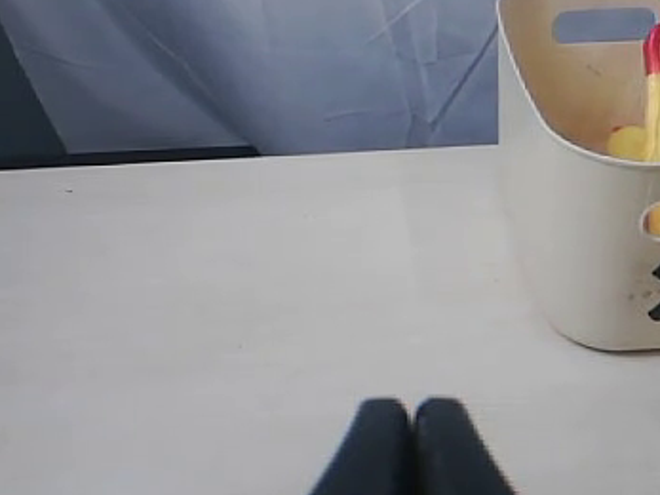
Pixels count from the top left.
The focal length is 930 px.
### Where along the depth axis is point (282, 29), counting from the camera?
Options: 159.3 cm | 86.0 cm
86.0 cm

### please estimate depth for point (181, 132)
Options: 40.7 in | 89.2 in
40.7 in

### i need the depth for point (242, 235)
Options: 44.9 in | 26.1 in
26.1 in

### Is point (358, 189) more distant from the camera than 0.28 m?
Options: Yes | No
Yes

